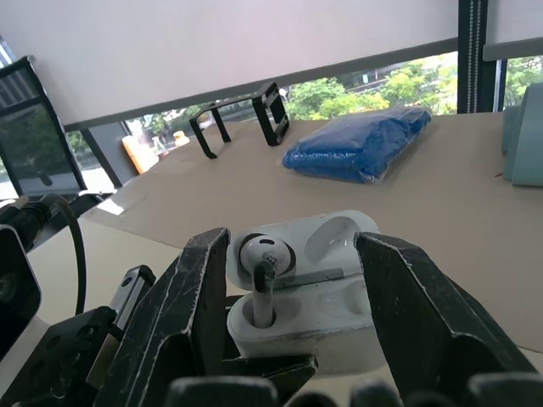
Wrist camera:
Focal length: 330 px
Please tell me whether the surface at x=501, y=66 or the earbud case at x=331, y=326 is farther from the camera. the surface at x=501, y=66
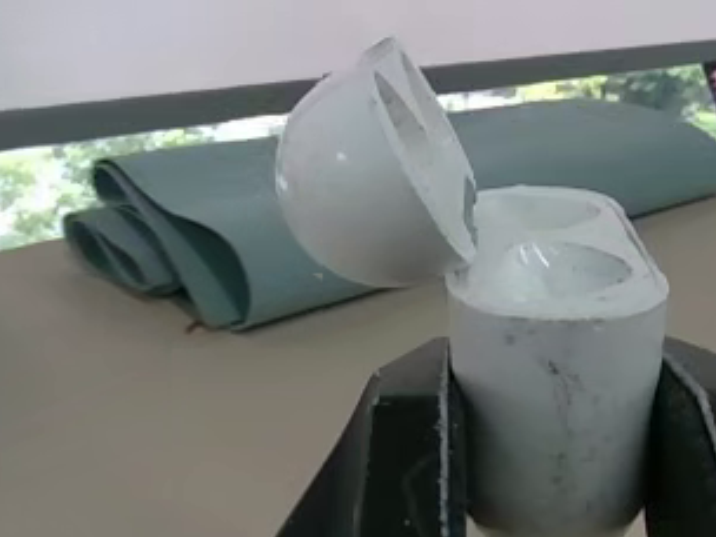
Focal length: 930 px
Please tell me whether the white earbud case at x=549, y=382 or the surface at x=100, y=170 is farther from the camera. the surface at x=100, y=170
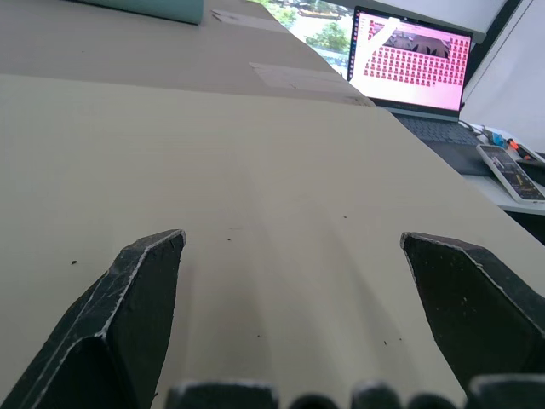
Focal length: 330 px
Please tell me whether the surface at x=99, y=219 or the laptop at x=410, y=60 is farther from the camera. the laptop at x=410, y=60
